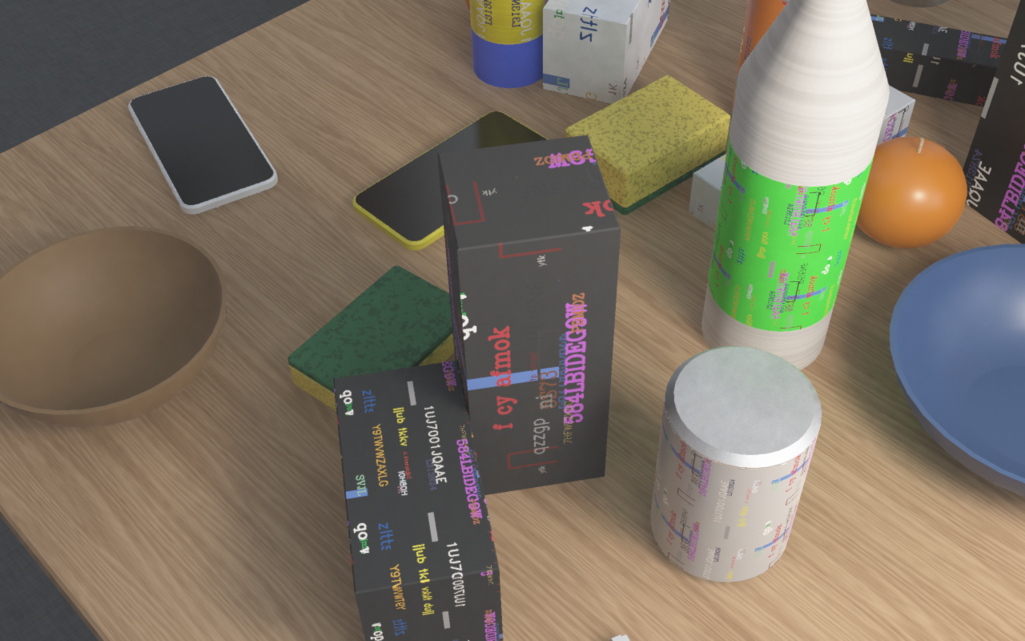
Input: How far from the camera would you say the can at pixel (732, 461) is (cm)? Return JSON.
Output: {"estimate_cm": 53.0}
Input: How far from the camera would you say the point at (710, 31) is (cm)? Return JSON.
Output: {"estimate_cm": 95.4}
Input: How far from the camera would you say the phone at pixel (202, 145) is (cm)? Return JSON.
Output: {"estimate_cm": 85.3}
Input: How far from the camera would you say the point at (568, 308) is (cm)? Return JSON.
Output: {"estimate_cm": 54.8}
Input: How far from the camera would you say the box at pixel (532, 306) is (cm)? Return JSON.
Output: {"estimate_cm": 54.3}
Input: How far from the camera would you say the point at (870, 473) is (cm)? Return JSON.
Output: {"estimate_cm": 65.4}
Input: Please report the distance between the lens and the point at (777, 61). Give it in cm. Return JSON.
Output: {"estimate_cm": 56.6}
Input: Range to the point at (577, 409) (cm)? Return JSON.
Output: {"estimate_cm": 60.5}
